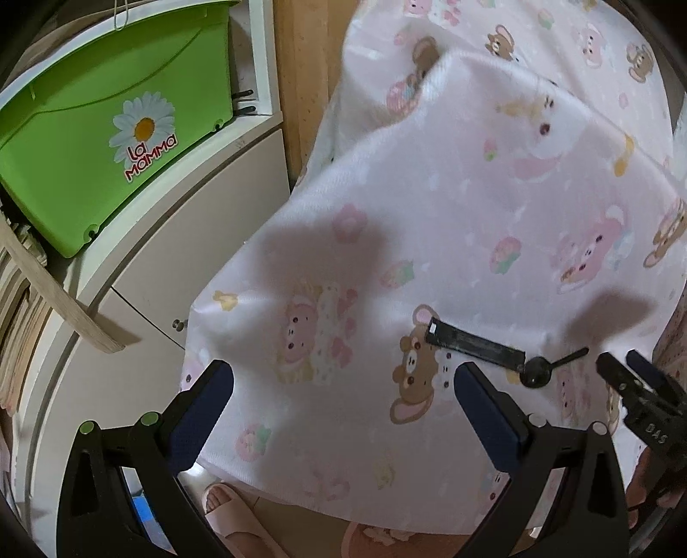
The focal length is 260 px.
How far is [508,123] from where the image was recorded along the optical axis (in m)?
0.095

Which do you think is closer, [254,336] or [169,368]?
[254,336]

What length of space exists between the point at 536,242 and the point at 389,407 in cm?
15.6

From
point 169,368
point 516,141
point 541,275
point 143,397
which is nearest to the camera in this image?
point 516,141

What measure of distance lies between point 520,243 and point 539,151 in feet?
0.219

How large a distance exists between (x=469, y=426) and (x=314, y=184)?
0.197 meters

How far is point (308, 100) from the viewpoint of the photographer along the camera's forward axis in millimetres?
528

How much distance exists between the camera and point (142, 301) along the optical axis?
305 millimetres

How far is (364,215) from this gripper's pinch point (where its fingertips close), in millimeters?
74

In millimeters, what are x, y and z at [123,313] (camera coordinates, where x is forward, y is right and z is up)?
(274, -303, -39)

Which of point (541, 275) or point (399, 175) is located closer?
point (399, 175)

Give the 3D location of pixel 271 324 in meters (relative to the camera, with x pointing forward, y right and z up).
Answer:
(0.204, -0.056, -0.031)

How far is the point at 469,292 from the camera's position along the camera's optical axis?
18.7 centimetres

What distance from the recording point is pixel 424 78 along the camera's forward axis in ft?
0.286

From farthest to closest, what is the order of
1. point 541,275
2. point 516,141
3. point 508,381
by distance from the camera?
point 508,381, point 541,275, point 516,141

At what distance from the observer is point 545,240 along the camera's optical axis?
0.454 feet

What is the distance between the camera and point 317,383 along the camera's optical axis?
7.21 inches

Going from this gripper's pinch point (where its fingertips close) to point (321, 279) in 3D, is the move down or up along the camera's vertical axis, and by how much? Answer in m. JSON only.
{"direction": "up", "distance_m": 0.040}

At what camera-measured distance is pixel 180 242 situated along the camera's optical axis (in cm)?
34.5

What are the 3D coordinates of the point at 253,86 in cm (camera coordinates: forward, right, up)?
(36.6, -16.3, 36.9)

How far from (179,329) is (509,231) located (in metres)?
0.484

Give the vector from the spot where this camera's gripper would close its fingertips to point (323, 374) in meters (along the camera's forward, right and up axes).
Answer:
(0.056, -0.013, -0.031)

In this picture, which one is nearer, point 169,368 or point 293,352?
point 293,352

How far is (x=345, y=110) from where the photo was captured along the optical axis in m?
0.156

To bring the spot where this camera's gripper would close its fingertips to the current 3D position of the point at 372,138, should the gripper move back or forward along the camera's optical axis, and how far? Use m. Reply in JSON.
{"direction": "back", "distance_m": 0.023}

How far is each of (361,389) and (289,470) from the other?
8.0cm

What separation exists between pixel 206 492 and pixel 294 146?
0.904 m
